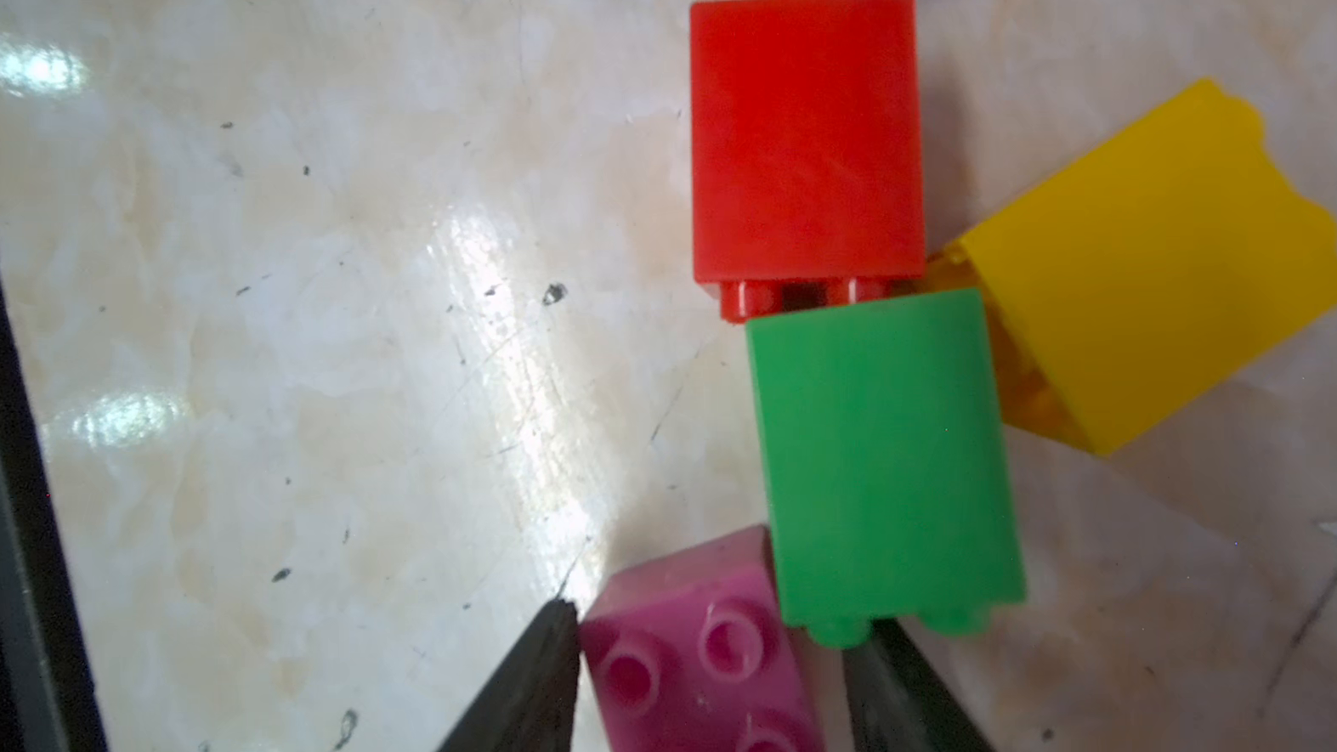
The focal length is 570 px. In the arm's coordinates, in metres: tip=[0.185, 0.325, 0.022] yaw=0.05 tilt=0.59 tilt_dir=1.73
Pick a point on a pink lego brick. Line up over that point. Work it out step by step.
Pink lego brick: at (688, 652)
Going straight down, the gripper lands at: (713, 631)
Error right in the picture ≈ -0.003 m
Error up in the picture ≈ -0.001 m
Picture right, in the arm's axes = (cos(yaw), sin(yaw)) = (cos(0.05), sin(0.05)) = (0.999, 0.050)
Picture up, in the arm's axes = (-sin(yaw), cos(yaw)) = (-0.050, 0.999)
Move = error right * picture right + error up * picture up = -0.003 * (0.999, 0.050) + (-0.001) * (-0.050, 0.999) = (-0.003, -0.001) m
Goal = tip + move = (0.185, 0.325) + (-0.003, -0.001) = (0.182, 0.324) m
Length of the move = sqrt((-0.003)^2 + (-0.001)^2) = 0.003 m
Lined up before moving (within 0.02 m)? 0.003 < 0.02, so yes
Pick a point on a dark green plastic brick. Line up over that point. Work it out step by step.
Dark green plastic brick: at (875, 390)
Going straight down, the gripper lands at: (713, 631)
Error right in the picture ≈ 0.024 m
Error up in the picture ≈ 0.037 m
Picture right, in the arm's axes = (cos(yaw), sin(yaw)) = (cos(0.05), sin(0.05)) = (0.999, 0.050)
Picture up, in the arm's axes = (-sin(yaw), cos(yaw)) = (-0.050, 0.999)
Move = error right * picture right + error up * picture up = 0.024 * (0.999, 0.050) + 0.037 * (-0.050, 0.999) = (0.022, 0.038) m
Goal = tip + move = (0.185, 0.325) + (0.022, 0.038) = (0.207, 0.363) m
Length of the move = sqrt(0.022^2 + 0.038^2) = 0.044 m
Lined up before moving (within 0.02 m)? 0.044 >= 0.02, so no
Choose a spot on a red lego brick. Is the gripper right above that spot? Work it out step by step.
Red lego brick: at (807, 152)
Going straight down, the gripper lands at: (713, 631)
Error right in the picture ≈ 0.014 m
Error up in the picture ≈ 0.067 m
Picture right, in the arm's axes = (cos(yaw), sin(yaw)) = (cos(0.05), sin(0.05)) = (0.999, 0.050)
Picture up, in the arm's axes = (-sin(yaw), cos(yaw)) = (-0.050, 0.999)
Move = error right * picture right + error up * picture up = 0.014 * (0.999, 0.050) + 0.067 * (-0.050, 0.999) = (0.011, 0.068) m
Goal = tip + move = (0.185, 0.325) + (0.011, 0.068) = (0.196, 0.393) m
Length of the move = sqrt(0.011^2 + 0.068^2) = 0.069 m
Lined up (within 0.02 m)? 0.069 >= 0.02, so no
